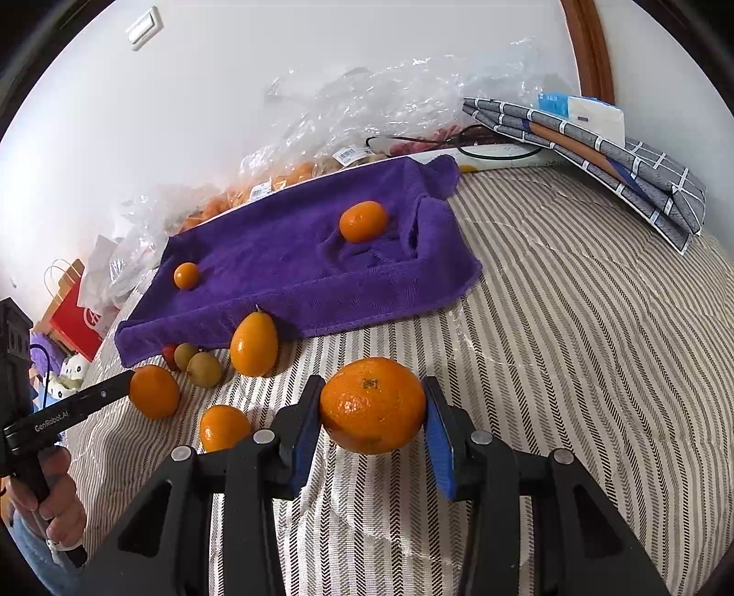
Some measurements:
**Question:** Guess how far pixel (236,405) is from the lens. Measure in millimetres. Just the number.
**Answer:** 163

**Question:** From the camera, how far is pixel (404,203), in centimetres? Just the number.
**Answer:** 22.0

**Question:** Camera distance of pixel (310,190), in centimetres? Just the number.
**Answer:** 31.7

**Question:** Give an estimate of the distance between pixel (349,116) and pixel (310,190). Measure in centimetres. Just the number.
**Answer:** 16.8

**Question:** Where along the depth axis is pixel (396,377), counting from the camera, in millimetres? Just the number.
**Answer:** 96

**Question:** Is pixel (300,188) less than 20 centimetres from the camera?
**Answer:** No.

